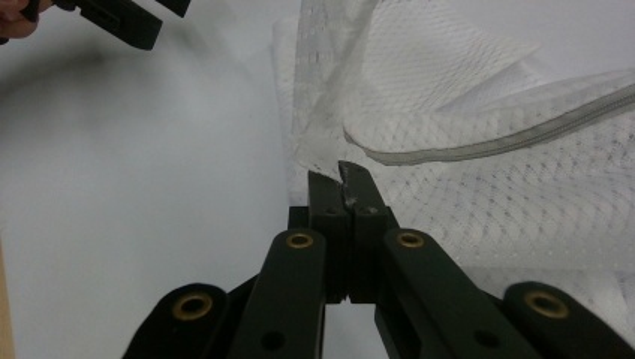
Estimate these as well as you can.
In the actual world, the spot at (x=506, y=189) is how far from the spot at (x=382, y=183)? (in millimeters) Format: JSON
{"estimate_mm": 65}
I wonder if the spot at (x=93, y=126) is further away from the camera than the spot at (x=506, y=189). Format: JSON
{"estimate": true}
Find the depth of the spot at (x=204, y=169). (in millimeters) Format: JSON
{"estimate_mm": 210}
For the spot at (x=382, y=183) and the spot at (x=56, y=162), which is farther from the camera? Format: JSON
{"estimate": "spot at (x=56, y=162)"}
The spot at (x=56, y=162) and the spot at (x=93, y=126): distance? (in millimeters) Format: JSON
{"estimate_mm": 37}
If you measured from the camera, how much farther would the spot at (x=18, y=117) be than the spot at (x=153, y=183)? (in millimeters) Format: JSON
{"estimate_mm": 60}
Judging from the image, how far is the spot at (x=153, y=183) from the spot at (x=18, y=117)? (in millimeters) Format: JSON
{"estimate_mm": 166}
